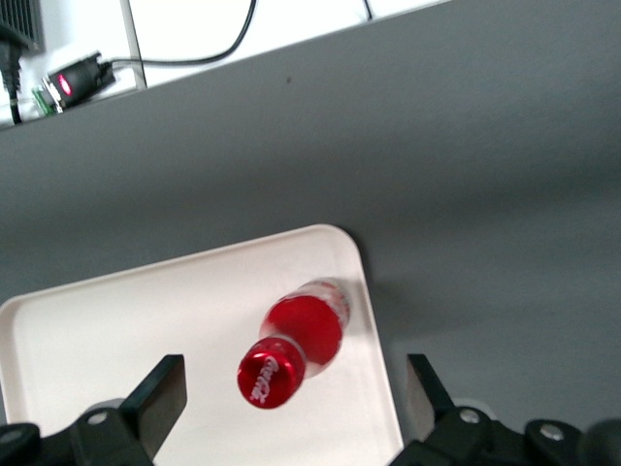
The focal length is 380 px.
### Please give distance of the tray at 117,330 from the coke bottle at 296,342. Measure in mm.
approximately 241 millimeters

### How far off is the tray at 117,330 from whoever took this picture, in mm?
approximately 363 millimeters

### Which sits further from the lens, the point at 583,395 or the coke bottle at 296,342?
the point at 583,395

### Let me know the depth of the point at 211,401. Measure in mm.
approximately 350 millimeters

